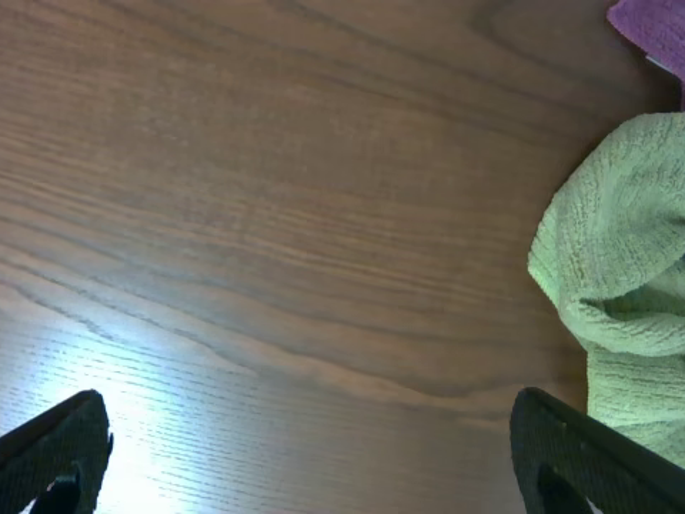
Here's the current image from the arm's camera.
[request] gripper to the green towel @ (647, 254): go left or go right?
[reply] right
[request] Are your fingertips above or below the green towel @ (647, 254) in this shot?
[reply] below
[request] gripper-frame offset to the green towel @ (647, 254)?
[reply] 0.200 m to the right, 0.040 m down and 0.174 m forward
